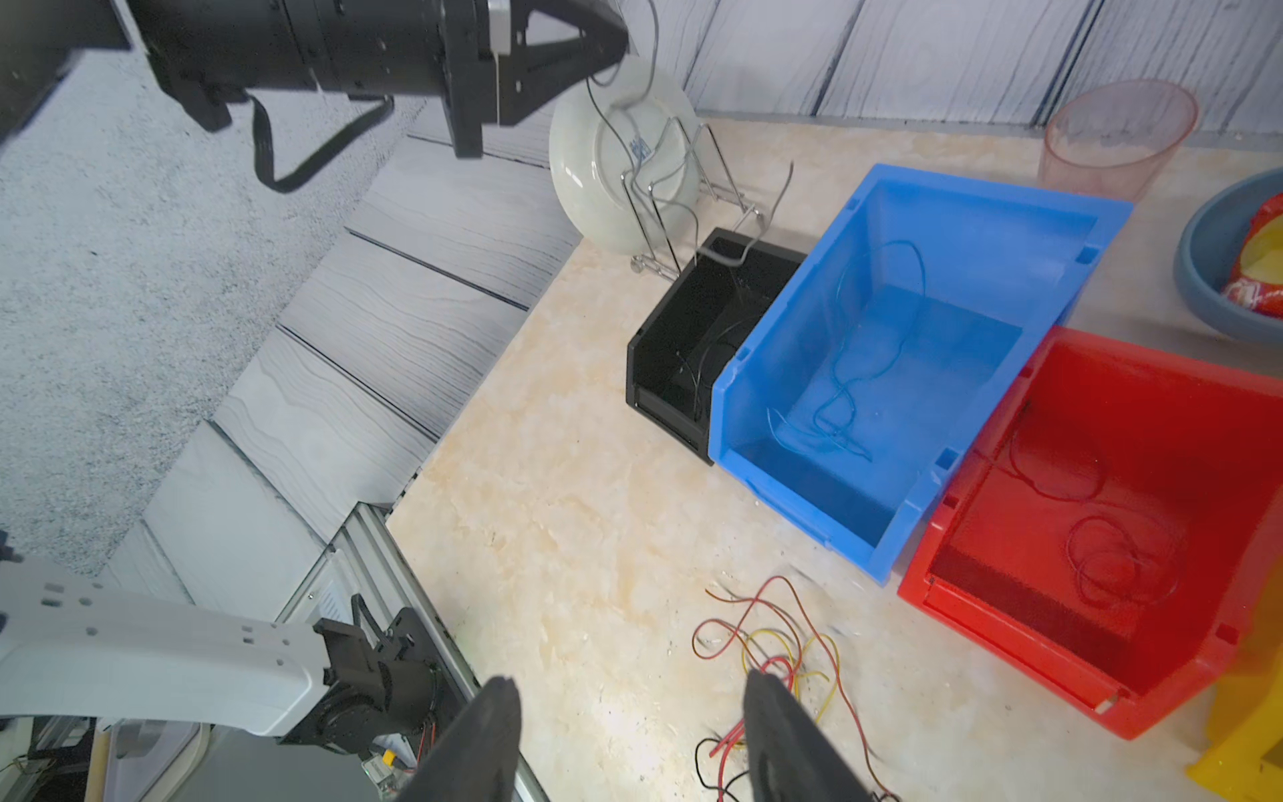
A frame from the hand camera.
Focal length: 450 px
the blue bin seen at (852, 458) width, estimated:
148 millimeters.
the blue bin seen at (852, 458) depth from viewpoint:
371 millimeters.
